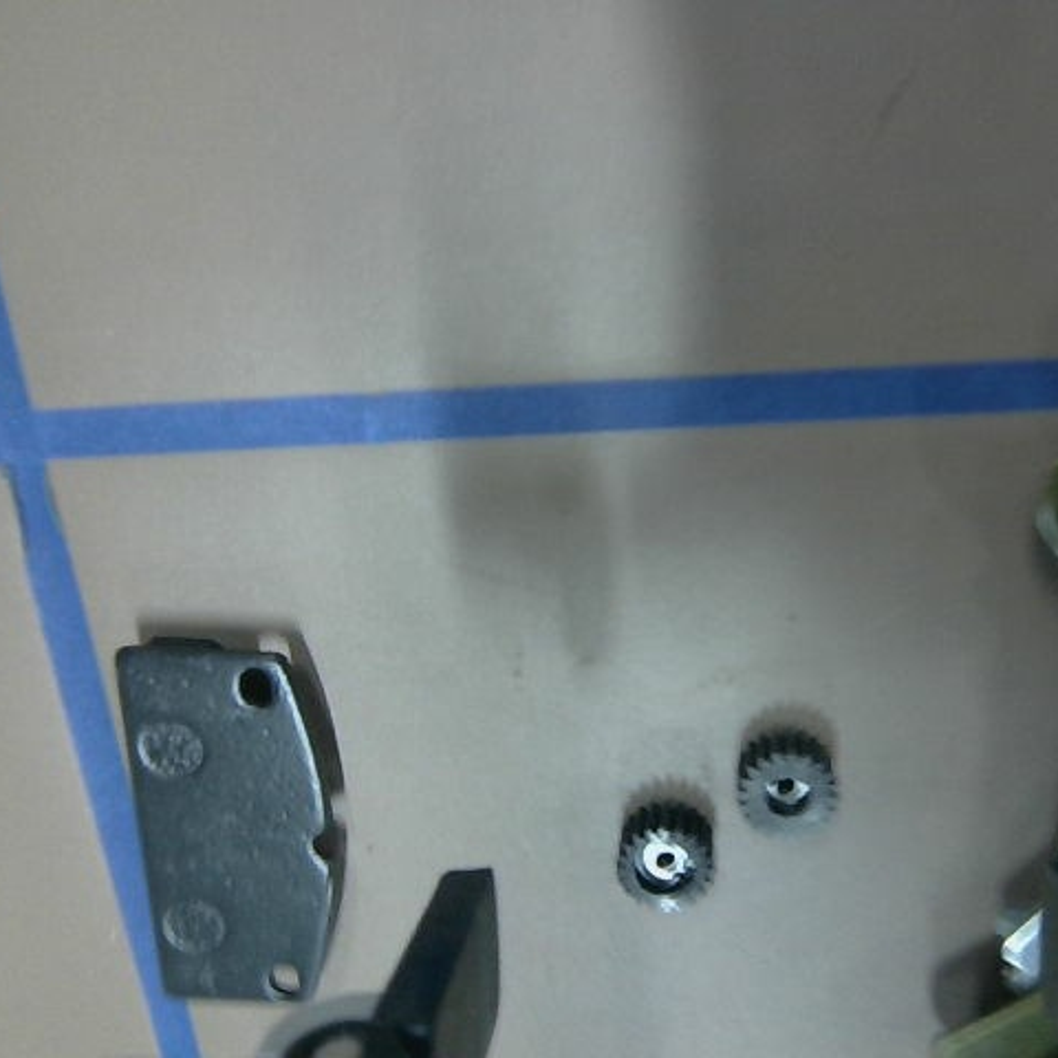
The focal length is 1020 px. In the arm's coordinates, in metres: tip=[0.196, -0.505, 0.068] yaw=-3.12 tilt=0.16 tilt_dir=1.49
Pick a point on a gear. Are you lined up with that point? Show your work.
Gear: pixel (790, 794)
Where the gripper would land: (748, 719)
Gap right in the picture: about 0.009 m
Gap up in the picture: about -0.015 m
Picture right, in the arm's axes = (cos(yaw), sin(yaw)) = (cos(-3.12), sin(-3.12)) = (-1.000, -0.022)
Picture up, in the arm's axes = (-sin(yaw), cos(yaw)) = (0.022, -1.000)
Move = gap right * picture right + gap up * picture up = 0.009 * (-1.000, -0.022) + (-0.015) * (0.022, -1.000) = (-0.009, 0.015) m
New position = tip + move = (0.196, -0.505) + (-0.009, 0.015) = (0.187, -0.490) m
Length of the move = sqrt((-0.009)^2 + 0.015^2) = 0.017 m
Lined up (within 0.02 m)? 0.017 < 0.02, so yes
